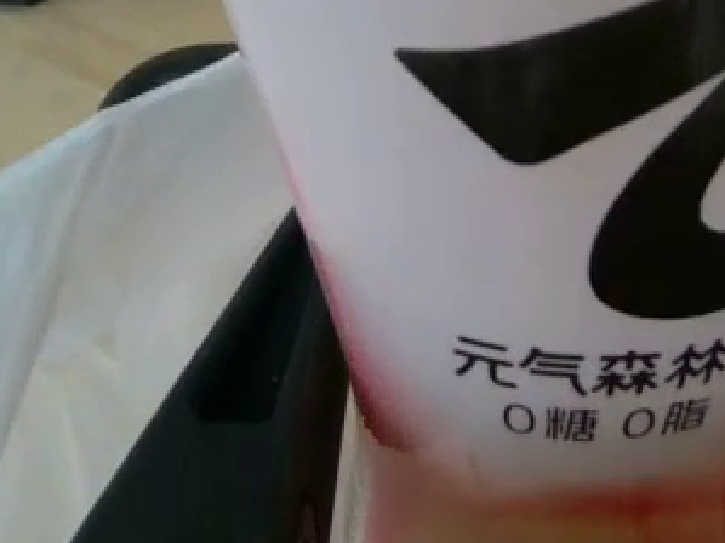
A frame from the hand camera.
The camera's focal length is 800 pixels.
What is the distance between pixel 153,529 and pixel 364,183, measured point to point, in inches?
1.4 in.
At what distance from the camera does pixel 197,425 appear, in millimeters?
85 mm.
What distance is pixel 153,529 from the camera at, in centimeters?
7.4 cm.
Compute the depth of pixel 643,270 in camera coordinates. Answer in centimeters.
6.1 cm.
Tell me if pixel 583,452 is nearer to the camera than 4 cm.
No.
